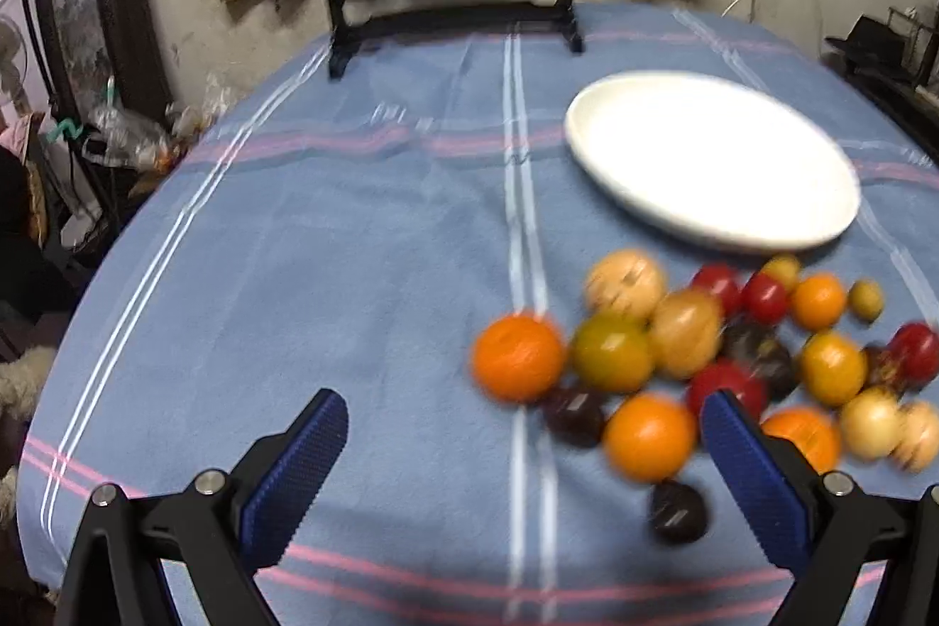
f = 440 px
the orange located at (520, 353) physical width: 4.3 cm
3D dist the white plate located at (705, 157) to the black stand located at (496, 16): 39.3 cm
